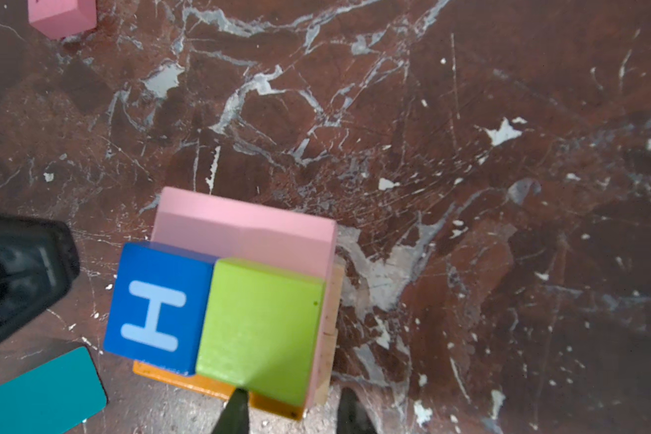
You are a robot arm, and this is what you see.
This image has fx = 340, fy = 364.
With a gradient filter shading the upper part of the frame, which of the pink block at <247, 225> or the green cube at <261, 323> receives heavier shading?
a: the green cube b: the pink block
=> b
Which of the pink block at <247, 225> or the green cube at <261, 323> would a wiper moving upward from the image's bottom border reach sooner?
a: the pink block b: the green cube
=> b
